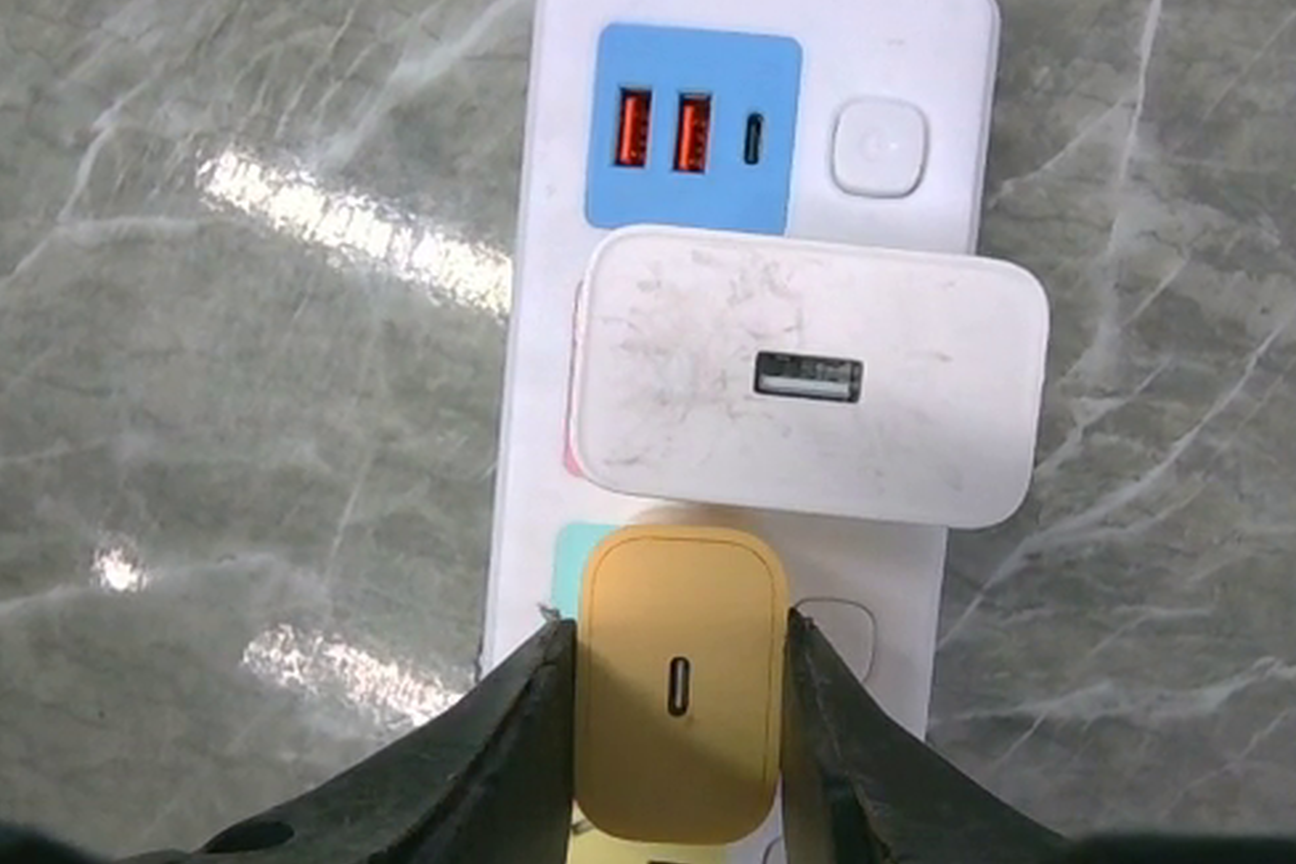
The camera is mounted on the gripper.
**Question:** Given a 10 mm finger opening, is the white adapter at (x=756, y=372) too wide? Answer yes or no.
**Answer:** Yes.

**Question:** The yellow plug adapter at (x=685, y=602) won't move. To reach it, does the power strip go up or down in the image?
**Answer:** down

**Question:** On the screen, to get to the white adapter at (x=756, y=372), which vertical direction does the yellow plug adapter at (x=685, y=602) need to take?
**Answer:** up

